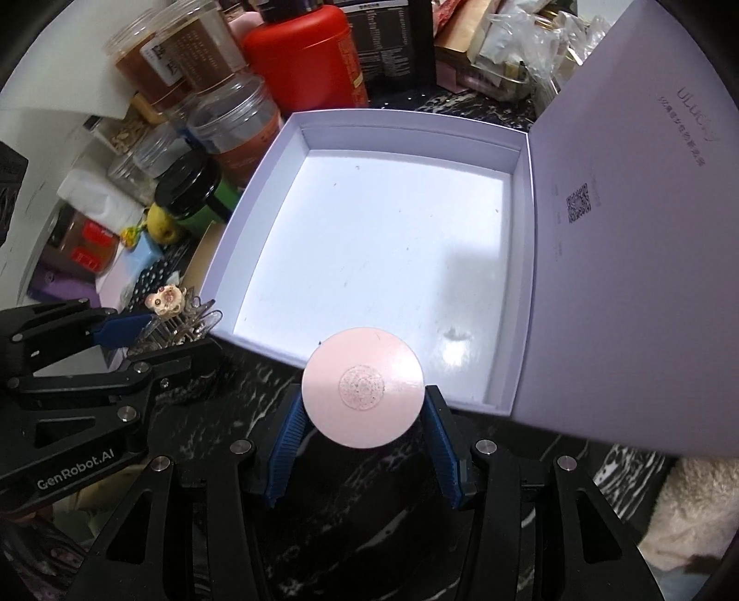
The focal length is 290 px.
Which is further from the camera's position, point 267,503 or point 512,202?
point 512,202

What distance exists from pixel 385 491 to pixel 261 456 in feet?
0.487

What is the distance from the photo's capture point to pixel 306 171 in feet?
0.868

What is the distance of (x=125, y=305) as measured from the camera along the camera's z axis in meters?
0.229

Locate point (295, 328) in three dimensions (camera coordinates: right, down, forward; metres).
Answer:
(-0.055, 0.010, 0.224)

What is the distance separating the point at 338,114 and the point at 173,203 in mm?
172

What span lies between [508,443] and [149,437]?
35.4 cm

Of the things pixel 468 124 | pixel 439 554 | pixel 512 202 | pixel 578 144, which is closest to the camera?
pixel 578 144

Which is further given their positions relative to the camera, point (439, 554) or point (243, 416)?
point (243, 416)

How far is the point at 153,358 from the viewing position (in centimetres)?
9.5

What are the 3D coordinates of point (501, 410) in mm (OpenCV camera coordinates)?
(74, 51, 133)

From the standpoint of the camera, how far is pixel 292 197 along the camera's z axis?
0.849 feet

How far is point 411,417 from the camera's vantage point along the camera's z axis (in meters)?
0.103

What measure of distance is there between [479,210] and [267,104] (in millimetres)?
210

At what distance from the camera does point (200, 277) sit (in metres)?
0.217

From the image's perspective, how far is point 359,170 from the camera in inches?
9.94

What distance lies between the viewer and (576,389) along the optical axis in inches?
3.51

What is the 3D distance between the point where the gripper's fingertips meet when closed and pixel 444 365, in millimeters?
87

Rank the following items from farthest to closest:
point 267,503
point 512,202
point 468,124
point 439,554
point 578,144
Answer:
point 512,202, point 468,124, point 439,554, point 578,144, point 267,503

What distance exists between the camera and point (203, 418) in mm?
224

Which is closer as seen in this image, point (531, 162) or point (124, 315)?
point (124, 315)

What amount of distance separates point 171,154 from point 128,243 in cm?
11.9

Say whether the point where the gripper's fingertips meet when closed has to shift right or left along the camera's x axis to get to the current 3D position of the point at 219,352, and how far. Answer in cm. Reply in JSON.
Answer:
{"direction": "left", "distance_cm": 7.6}

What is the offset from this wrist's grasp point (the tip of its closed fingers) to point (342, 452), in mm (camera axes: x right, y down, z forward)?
(-17, 67, 67)

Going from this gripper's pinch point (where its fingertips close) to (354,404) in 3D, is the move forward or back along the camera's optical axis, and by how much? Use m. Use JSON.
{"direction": "back", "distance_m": 0.024}

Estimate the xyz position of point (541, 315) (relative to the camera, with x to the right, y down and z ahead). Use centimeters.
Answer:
(9.4, 0.0, 13.0)

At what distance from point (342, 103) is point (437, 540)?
1.302 feet
